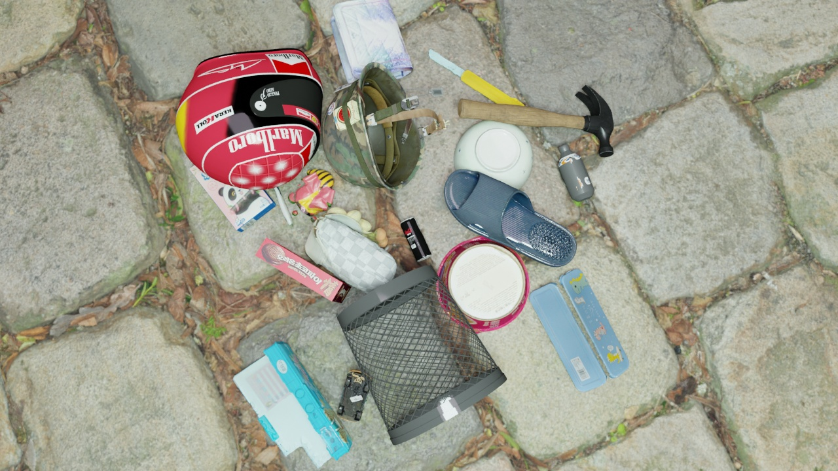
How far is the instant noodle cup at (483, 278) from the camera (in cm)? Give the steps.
Endpoints: (462, 241), (513, 320)
Actual size ≈ 17.1 cm
Apparent size = √((513 - 462)² + (320 - 241)²) = 94 px
Focal length ≈ 600 px
Distance = focal length × actual size / apparent size = 600 × 17.1 / 94 = 109.1 cm
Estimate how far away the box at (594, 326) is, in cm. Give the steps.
Endpoints: (551, 283), (604, 383)
Actual size ≈ 20.8 cm
Apparent size = √((604 - 551)² + (383 - 283)²) = 113 px
Distance = focal length × actual size / apparent size = 600 × 20.8 / 113 = 110.4 cm
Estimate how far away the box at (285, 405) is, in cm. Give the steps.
Endpoints: (264, 350), (338, 458)
Actual size ≈ 23.2 cm
Apparent size = √((338 - 264)² + (458 - 350)²) = 131 px
Distance = focal length × actual size / apparent size = 600 × 23.2 / 131 = 106.3 cm
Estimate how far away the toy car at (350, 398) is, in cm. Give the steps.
Endpoints: (360, 371), (347, 420)
Actual size ≈ 9.2 cm
Apparent size = √((360 - 347)² + (420 - 371)²) = 51 px
Distance = focal length × actual size / apparent size = 600 × 9.2 / 51 = 108.2 cm
